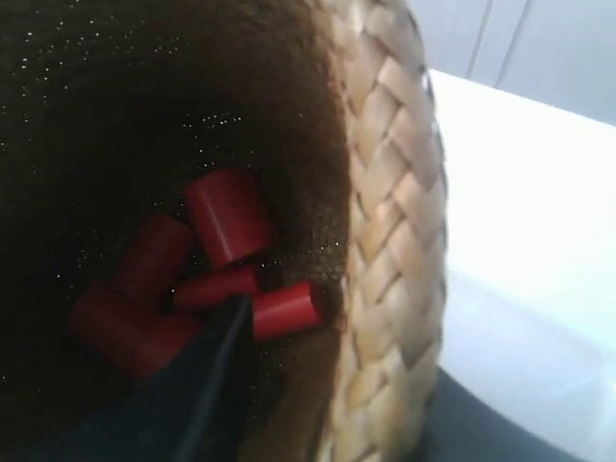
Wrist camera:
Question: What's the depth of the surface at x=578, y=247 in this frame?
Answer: 42.3 centimeters

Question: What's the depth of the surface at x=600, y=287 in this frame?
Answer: 40.1 centimeters

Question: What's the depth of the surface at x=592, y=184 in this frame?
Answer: 46.2 centimeters

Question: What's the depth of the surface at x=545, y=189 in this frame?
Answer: 46.1 centimeters

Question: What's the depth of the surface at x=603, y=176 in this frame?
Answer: 46.7 centimeters

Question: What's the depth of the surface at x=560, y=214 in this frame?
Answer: 44.4 centimeters

